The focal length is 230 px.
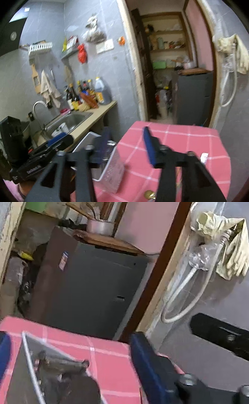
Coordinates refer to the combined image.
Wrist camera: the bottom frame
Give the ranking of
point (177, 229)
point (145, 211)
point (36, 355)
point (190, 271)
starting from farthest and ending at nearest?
point (145, 211) > point (177, 229) > point (190, 271) > point (36, 355)

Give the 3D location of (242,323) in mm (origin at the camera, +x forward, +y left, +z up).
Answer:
(804, -471, -91)

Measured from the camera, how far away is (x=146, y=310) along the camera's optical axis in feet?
3.606

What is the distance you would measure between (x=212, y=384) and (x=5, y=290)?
1.495m

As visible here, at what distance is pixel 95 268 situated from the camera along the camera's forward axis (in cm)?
123.7

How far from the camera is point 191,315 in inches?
40.87

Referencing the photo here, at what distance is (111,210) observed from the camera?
76.71 inches

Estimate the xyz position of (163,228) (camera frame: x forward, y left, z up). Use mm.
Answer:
(1373, -263, 461)

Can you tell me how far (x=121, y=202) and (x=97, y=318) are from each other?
3.640 ft

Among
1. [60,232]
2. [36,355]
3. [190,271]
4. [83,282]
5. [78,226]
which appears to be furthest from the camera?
[78,226]

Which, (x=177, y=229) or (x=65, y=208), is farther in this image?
(x=65, y=208)

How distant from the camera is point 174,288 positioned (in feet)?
3.237

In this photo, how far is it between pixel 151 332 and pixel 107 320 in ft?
1.413

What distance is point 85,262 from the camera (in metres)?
1.191

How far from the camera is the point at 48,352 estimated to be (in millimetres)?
191

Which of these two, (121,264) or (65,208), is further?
(65,208)

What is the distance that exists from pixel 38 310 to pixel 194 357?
1.031 metres

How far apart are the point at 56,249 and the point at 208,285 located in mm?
954

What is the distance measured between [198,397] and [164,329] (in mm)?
1055

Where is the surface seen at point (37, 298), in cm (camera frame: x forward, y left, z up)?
(151.8, 61.7, 2.4)

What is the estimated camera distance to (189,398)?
79 millimetres

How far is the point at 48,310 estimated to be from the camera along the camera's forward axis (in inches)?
50.96

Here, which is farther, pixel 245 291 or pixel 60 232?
pixel 60 232
